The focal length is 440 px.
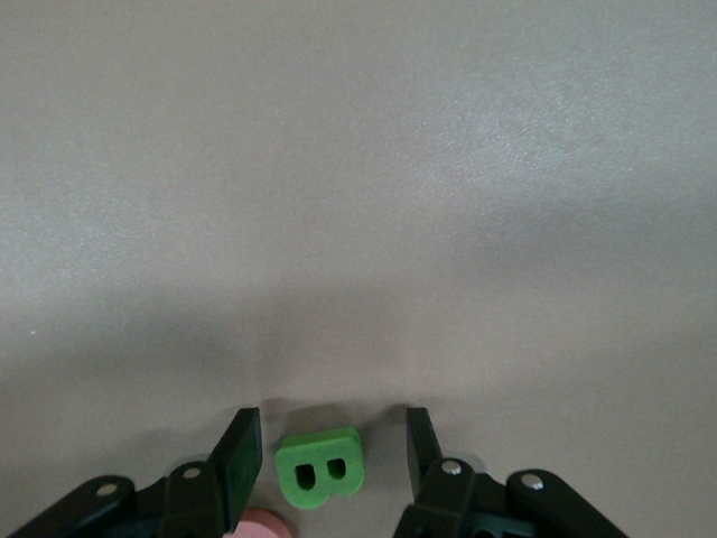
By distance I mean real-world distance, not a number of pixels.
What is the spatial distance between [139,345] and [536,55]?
17.9 centimetres

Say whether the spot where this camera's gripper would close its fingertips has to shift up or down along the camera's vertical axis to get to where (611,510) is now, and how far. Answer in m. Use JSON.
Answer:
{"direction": "down", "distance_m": 0.033}

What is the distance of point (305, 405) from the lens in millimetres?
163

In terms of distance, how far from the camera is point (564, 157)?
6.10 inches

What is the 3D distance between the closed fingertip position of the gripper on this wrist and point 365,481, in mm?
25

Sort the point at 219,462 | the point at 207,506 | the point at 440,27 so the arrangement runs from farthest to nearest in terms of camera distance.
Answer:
the point at 440,27
the point at 219,462
the point at 207,506

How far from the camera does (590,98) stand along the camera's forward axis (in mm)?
153

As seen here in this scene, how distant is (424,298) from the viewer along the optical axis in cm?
15.9

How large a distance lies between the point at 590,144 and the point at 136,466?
0.208 meters

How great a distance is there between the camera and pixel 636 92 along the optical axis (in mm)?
153

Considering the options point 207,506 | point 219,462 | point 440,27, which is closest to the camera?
point 207,506

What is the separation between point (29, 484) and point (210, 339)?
0.092 meters

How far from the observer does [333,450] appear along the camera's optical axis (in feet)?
0.518

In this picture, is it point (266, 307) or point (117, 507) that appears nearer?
point (117, 507)

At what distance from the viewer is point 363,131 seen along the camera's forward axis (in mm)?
154

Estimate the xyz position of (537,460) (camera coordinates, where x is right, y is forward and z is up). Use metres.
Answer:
(0.067, 0.164, -0.072)

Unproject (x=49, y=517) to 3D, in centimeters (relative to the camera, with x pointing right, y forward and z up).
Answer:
(-7.0, 9.7, -5.5)

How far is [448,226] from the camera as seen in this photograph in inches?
6.19

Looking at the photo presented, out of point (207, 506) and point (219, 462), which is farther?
point (219, 462)

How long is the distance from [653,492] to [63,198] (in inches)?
9.75

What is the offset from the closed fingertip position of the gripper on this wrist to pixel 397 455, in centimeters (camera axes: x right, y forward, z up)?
(2.5, 0.1, -1.1)

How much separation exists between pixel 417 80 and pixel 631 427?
0.498ft

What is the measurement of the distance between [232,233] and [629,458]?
0.172 m

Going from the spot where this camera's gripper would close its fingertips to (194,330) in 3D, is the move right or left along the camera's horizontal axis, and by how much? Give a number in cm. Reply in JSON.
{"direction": "left", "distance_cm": 5.1}

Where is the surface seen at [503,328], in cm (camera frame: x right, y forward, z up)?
(5.3, 16.0, -2.1)

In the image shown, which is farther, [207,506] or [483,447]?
[483,447]

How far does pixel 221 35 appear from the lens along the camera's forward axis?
0.152 meters
